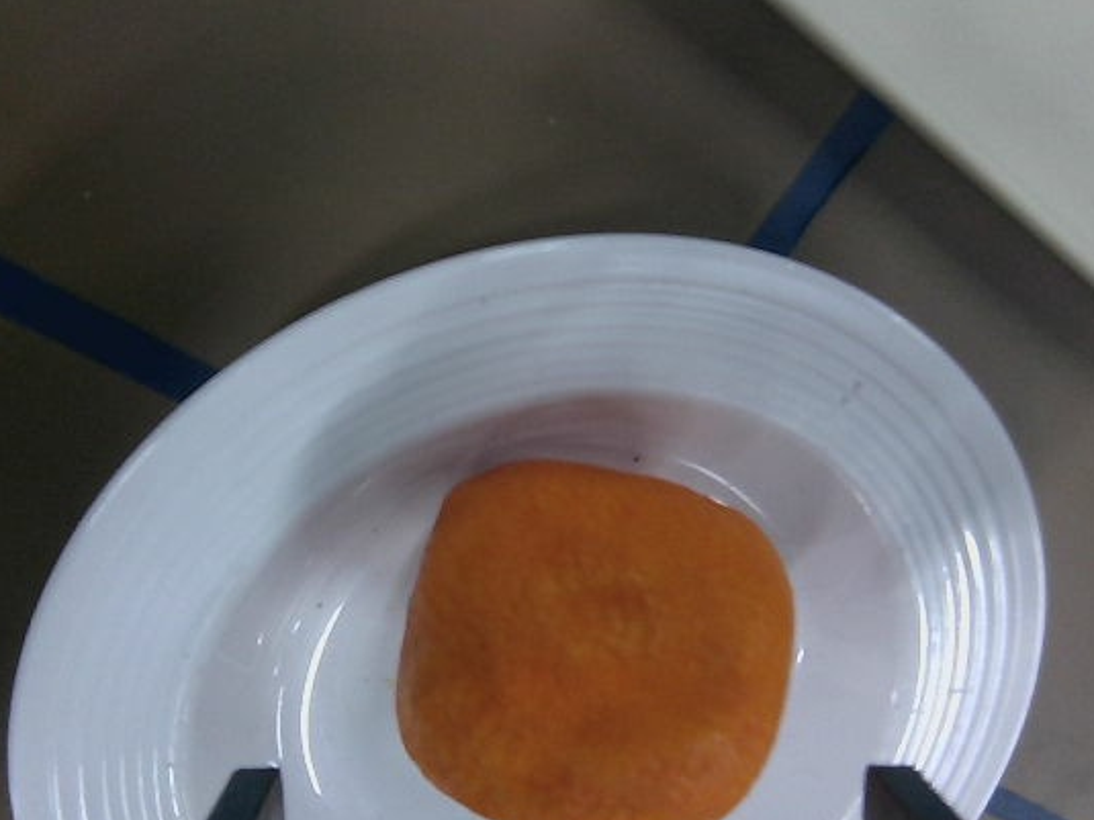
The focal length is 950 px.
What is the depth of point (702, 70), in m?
0.194
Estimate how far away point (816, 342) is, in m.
0.188
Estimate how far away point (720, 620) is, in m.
0.182
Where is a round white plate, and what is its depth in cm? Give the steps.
Location: (219, 624)
Endpoints: (48, 587), (1041, 587)
Apparent span = 1041 - 48 = 993 px
True span ≈ 21.4 cm
Depth = focal length · true span / apparent span = 950 · 21.4 / 993 = 20.5 cm
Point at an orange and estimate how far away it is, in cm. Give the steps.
Location: (600, 634)
Endpoints: (409, 621), (784, 693)
Apparent span = √((784 - 409)² + (693 - 621)²) = 382 px
True span ≈ 7.6 cm
Depth = focal length · true span / apparent span = 950 · 7.6 / 382 = 18.9 cm
